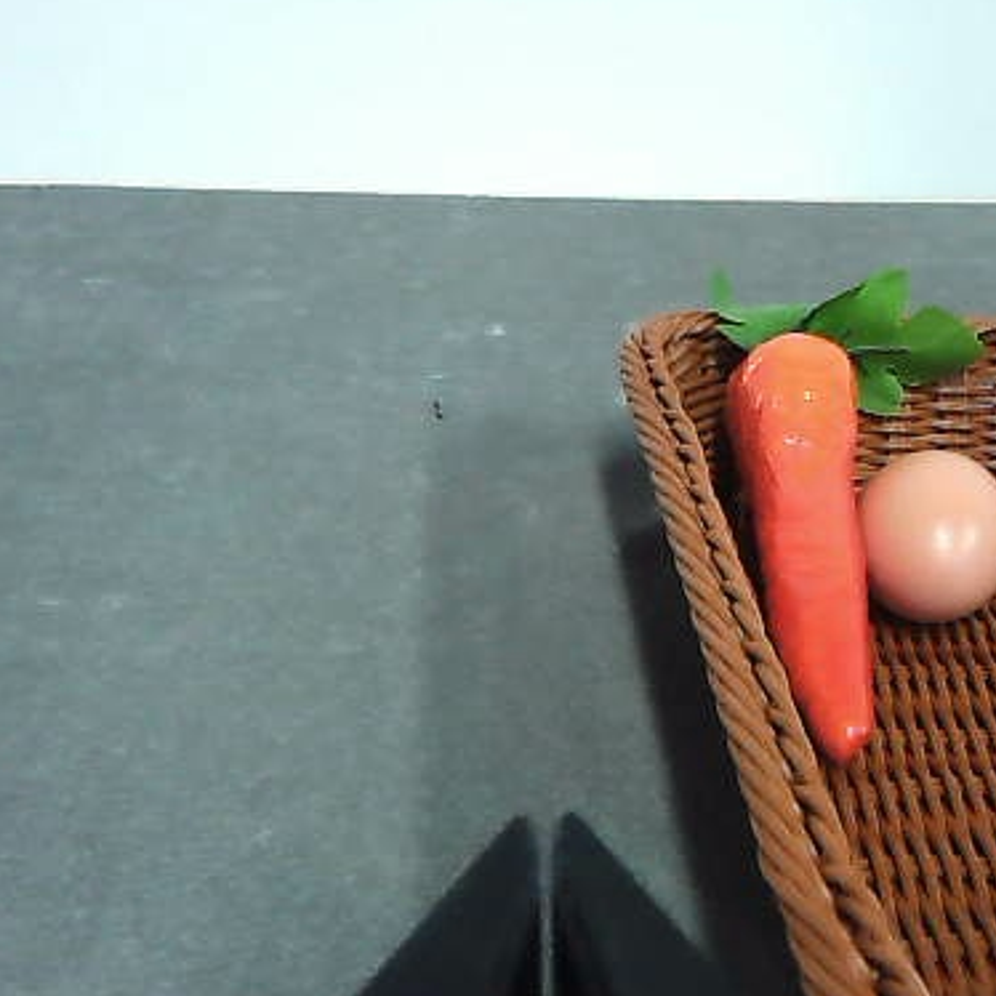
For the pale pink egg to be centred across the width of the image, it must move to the left.
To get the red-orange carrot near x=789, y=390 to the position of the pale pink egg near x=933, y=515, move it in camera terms 0.035 m right, 0.037 m down and 0.020 m back.
